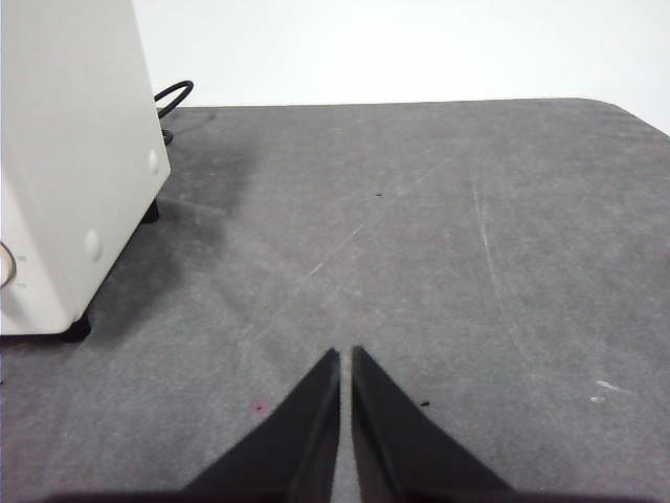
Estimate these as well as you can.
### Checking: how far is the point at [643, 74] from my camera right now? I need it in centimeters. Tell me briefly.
It's roughly 67.4 cm from the lens.

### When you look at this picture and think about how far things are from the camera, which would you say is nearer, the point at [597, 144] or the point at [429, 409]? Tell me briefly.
Closer: the point at [429, 409]

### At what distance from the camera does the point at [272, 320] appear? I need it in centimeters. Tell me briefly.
It's about 30.5 cm away.

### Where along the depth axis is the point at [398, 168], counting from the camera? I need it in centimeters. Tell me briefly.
Roughly 50.0 cm from the viewpoint.

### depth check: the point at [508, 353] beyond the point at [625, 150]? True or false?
False

